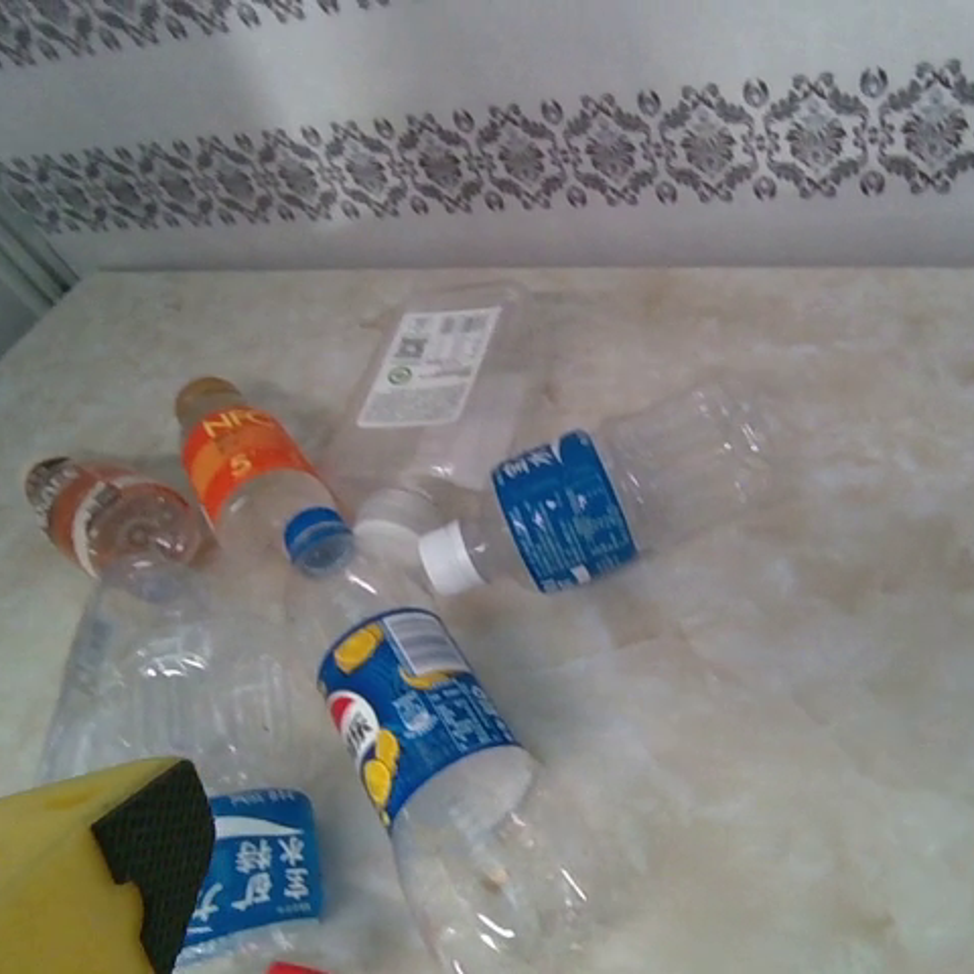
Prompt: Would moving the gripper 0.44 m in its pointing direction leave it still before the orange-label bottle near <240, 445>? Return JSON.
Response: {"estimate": false}

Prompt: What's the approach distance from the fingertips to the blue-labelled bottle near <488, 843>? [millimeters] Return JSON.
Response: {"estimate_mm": 117}

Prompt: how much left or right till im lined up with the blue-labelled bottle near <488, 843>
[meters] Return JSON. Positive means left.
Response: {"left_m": 0.035}

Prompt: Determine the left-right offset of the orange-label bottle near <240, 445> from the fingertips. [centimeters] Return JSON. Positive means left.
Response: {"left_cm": 18.0}

